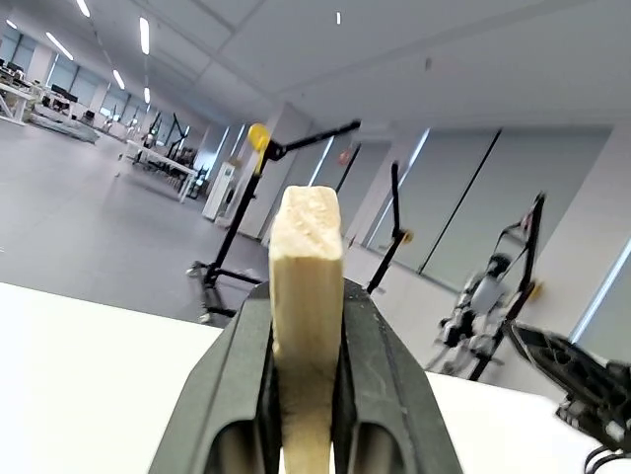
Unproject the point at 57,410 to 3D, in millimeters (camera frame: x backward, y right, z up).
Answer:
(-256, -222, -131)

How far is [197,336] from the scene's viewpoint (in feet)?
1.51

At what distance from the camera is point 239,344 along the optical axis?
0.210 ft

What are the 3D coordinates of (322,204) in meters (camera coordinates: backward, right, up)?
(-0.071, 0.002, 0.013)

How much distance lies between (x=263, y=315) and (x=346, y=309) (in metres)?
0.02

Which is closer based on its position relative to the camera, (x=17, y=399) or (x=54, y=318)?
(x=17, y=399)

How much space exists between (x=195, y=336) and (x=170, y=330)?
0.04 metres

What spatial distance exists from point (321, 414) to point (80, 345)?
0.38 metres

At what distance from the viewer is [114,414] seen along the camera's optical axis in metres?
0.28

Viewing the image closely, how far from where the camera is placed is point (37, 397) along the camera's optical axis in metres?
0.26

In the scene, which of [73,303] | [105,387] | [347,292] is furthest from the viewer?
[73,303]

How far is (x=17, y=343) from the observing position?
29.8cm

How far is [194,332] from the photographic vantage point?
18.41 inches

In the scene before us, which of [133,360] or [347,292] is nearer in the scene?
[347,292]

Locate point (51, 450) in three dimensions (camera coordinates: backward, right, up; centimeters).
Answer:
(-22.3, -20.0, -14.6)

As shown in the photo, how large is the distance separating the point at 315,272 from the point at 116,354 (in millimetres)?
391

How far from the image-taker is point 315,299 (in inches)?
2.30

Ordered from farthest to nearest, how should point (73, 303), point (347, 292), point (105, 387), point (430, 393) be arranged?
point (73, 303) > point (105, 387) > point (347, 292) > point (430, 393)

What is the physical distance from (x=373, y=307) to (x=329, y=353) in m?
0.02

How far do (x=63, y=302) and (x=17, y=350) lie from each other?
0.11 meters

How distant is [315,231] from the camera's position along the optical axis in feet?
0.20

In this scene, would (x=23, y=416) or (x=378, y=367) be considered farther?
(x=23, y=416)

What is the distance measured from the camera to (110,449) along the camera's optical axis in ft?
0.81
